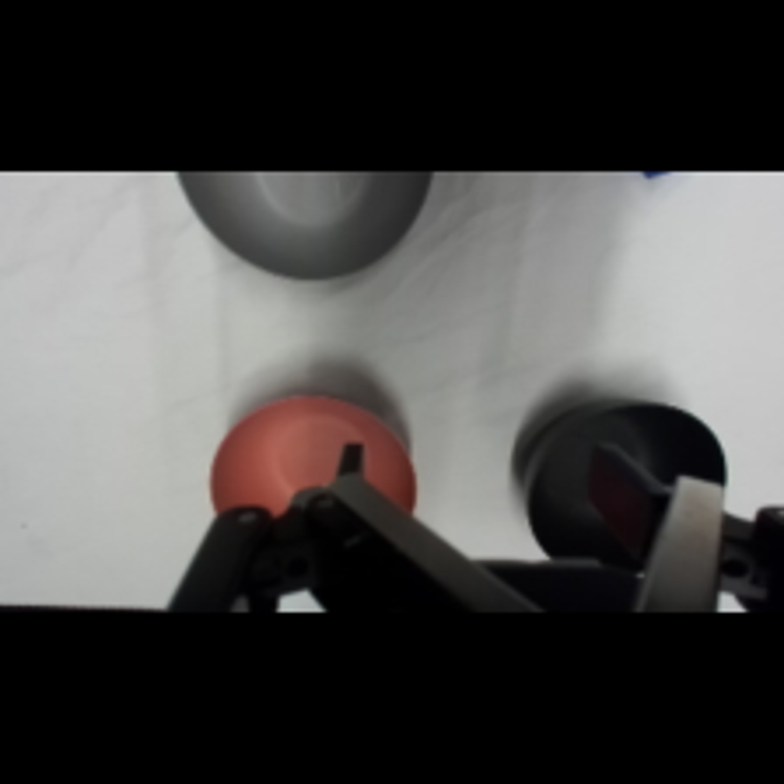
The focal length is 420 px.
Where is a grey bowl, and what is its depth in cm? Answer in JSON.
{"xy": [292, 225], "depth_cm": 34.1}
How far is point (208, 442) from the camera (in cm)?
40.7
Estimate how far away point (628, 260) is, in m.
0.369
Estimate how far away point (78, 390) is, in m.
0.385
